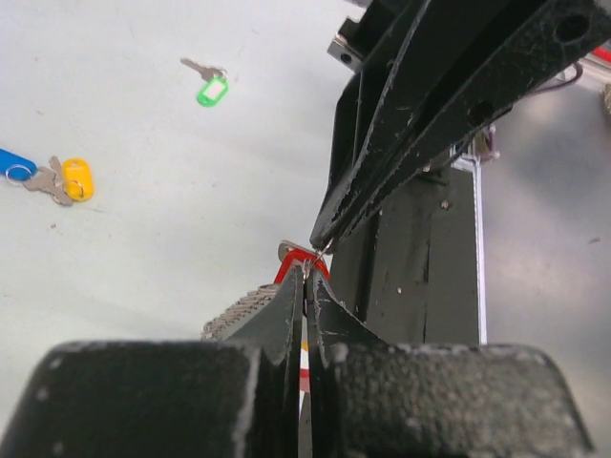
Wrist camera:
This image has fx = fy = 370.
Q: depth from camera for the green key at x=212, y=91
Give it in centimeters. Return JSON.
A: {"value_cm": 44.1}
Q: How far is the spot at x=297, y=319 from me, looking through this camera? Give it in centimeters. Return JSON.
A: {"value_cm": 9.6}
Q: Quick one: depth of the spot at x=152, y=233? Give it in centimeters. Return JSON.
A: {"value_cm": 33.9}
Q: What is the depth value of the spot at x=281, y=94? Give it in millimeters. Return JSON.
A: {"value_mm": 469}
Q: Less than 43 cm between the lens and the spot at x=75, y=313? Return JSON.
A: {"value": true}
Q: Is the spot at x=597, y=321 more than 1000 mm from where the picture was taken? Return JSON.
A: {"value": false}
